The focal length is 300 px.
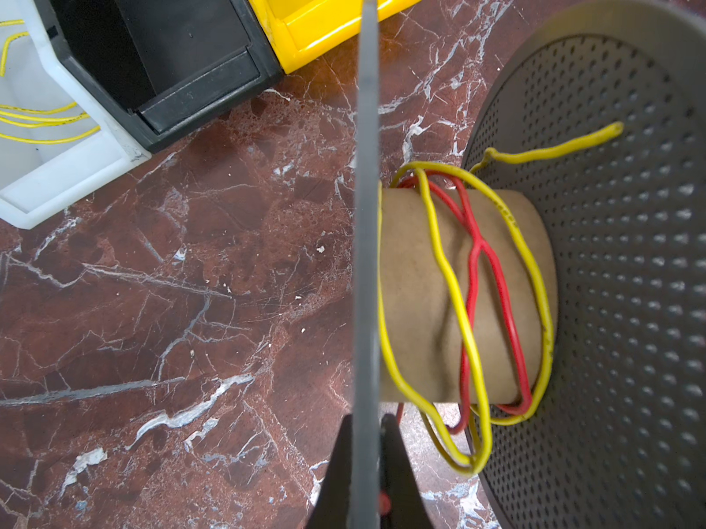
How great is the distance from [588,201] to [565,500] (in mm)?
92

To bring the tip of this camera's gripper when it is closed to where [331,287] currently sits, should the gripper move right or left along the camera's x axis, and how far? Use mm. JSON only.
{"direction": "left", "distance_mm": 22}

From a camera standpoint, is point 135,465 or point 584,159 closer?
point 584,159

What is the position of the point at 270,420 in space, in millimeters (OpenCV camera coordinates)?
(-68, 121, 252)

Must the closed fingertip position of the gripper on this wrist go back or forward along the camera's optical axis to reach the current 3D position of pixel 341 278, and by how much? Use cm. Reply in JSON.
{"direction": "forward", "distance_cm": 15.3}

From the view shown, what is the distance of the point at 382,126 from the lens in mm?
247

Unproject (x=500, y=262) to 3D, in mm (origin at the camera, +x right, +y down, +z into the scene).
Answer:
(52, -1, 101)

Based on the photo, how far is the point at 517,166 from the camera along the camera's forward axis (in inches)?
4.58

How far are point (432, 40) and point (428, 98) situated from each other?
0.046 meters

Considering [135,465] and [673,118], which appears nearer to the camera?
[673,118]

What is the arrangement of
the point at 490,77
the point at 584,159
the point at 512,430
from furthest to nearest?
1. the point at 490,77
2. the point at 512,430
3. the point at 584,159

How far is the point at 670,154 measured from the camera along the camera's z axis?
0.060 m

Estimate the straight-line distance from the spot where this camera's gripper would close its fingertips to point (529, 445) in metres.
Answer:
0.069

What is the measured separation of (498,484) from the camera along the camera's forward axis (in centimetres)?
13.5

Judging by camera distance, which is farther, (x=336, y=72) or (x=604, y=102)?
(x=336, y=72)

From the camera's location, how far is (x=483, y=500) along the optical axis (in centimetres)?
22.6

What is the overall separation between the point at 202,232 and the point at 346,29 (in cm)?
19.2

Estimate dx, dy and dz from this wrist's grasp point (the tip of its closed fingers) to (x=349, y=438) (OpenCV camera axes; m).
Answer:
(-0.006, -0.006, -0.013)

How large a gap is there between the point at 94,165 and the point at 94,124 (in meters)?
0.055

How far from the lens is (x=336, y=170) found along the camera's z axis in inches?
9.89

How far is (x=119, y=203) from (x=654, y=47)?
34.9cm

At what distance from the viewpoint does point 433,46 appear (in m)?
0.243

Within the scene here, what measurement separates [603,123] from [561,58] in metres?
0.031

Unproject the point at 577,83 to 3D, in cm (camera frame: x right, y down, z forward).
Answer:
(6.7, -5.1, 8.4)

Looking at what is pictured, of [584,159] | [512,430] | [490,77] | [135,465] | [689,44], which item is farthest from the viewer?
[135,465]

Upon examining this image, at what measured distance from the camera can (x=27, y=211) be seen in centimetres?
24.9

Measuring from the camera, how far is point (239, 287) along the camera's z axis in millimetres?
260
